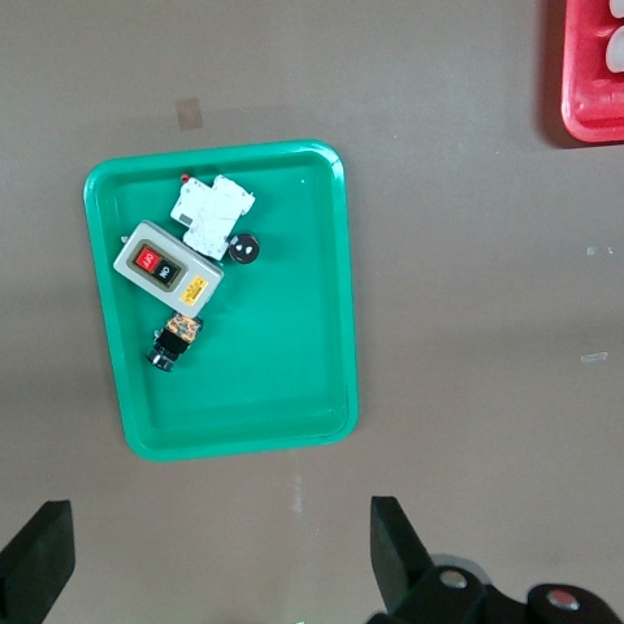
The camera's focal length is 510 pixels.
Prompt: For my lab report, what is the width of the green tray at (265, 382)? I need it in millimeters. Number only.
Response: 261

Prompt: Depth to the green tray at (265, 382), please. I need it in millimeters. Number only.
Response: 585

